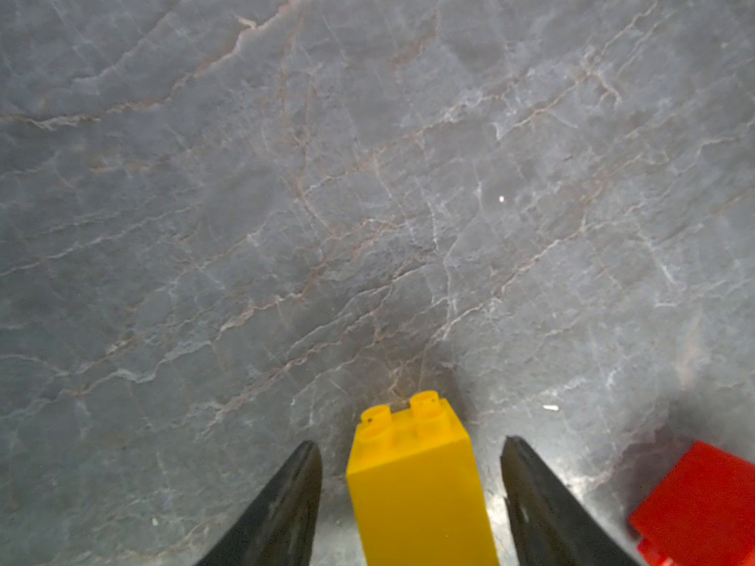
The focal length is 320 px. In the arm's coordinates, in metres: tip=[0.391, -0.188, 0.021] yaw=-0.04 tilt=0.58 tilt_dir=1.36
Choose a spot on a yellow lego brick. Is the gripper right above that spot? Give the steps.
Yellow lego brick: pixel (414, 479)
Spot straight below the gripper: (409, 464)
Offset right in the picture ≈ -0.001 m
Offset up in the picture ≈ 0.003 m
Picture right, in the arm's axes = (cos(yaw), sin(yaw)) = (cos(-0.04), sin(-0.04)) = (0.999, -0.040)
Picture up, in the arm's axes = (-sin(yaw), cos(yaw)) = (0.040, 0.999)
Move = offset right × picture right + offset up × picture up = -0.001 × (0.999, -0.040) + 0.003 × (0.040, 0.999) = (-0.001, 0.003) m
New position = tip + move = (0.391, -0.188) + (-0.001, 0.003) = (0.390, -0.185) m
Distance to move = √((-0.001)² + 0.003²) = 0.003 m
Lined up (within 0.02 m)? 0.003 < 0.02, so yes
